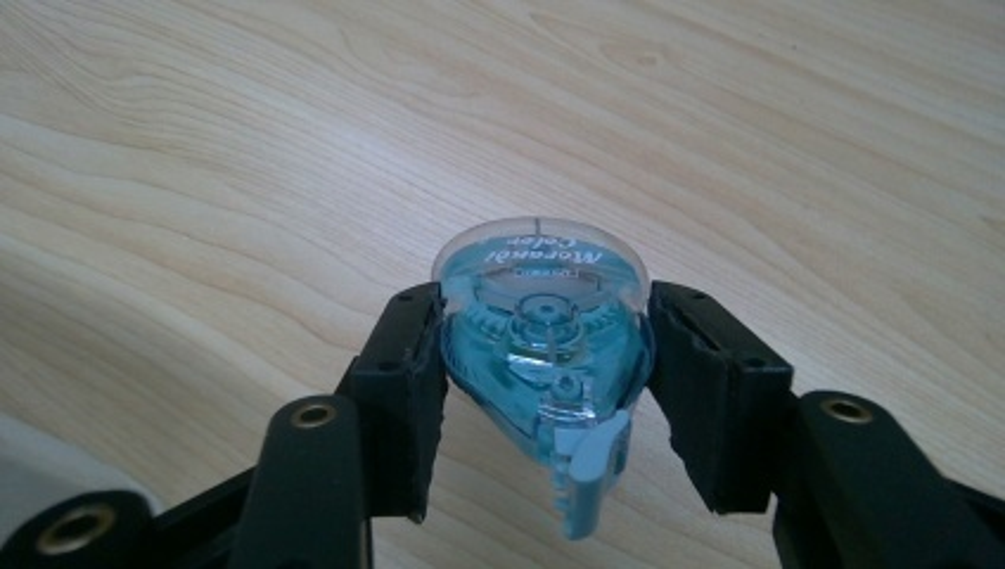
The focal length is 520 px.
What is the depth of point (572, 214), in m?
0.206
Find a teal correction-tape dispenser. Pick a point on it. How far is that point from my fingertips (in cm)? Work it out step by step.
Where the fingertips would meet: pixel (542, 314), depth ≈ 11.2 cm
Teal correction-tape dispenser: pixel (541, 278), depth ≈ 9.0 cm
Ahead = object depth - fingertip depth = 9.0 - 11.2 = -2.2 cm
Right of the fingertips ≈ -0.2 cm
Down from the fingertips ≈ -0.7 cm
Straight-line distance = √(ahead² + right² + down²) = √((-2.2)² + (-0.2)² + (-0.7)²) = 2.3 cm
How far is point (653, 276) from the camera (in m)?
0.196
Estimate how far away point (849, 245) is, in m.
0.207
